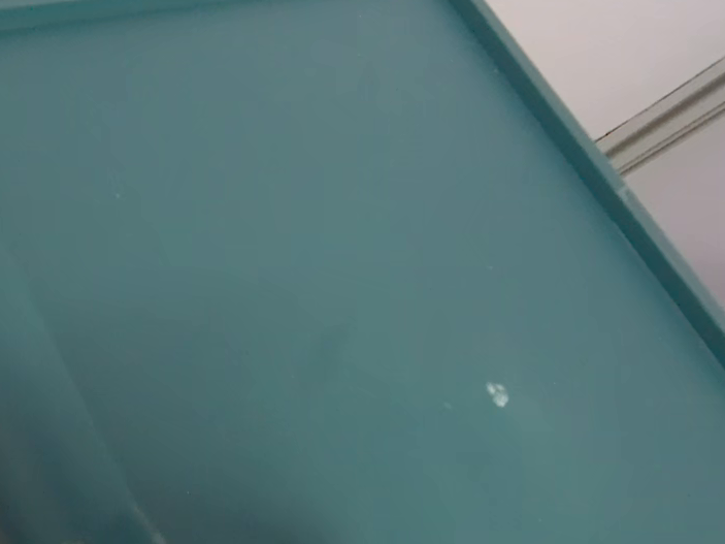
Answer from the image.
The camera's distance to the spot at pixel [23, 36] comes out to eleven centimetres.
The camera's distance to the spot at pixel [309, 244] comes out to fourteen centimetres.
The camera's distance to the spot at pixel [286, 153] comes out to fifteen centimetres.
